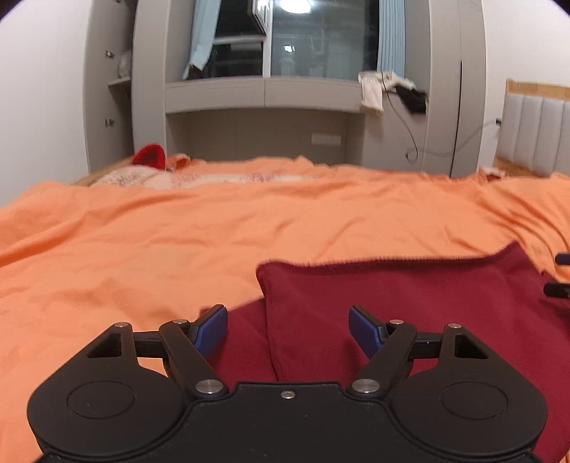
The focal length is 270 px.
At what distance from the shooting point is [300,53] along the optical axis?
2.038 m

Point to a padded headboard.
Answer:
(534, 131)

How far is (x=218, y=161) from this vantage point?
7.123ft

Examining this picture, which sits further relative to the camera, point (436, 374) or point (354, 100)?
point (354, 100)

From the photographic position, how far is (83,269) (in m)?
0.262

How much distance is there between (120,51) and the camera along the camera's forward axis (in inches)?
53.48

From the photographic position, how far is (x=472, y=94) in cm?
146.4

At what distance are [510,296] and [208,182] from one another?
796 millimetres

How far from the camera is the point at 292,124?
6.775 ft

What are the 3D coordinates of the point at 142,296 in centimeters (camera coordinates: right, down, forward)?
(-14.6, 4.8, 22.9)

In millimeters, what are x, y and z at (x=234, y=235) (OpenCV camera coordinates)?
(-87, -17, 392)

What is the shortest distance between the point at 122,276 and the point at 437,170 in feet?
6.761

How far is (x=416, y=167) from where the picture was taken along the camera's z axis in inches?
68.71

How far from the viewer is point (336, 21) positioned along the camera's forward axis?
189.1 centimetres

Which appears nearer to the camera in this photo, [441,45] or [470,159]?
[441,45]

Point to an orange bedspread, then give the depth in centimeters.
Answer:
[221, 228], 40.2 centimeters

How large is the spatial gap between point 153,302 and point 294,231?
0.240 m

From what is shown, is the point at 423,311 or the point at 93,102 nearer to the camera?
the point at 423,311

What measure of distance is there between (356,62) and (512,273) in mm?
2617
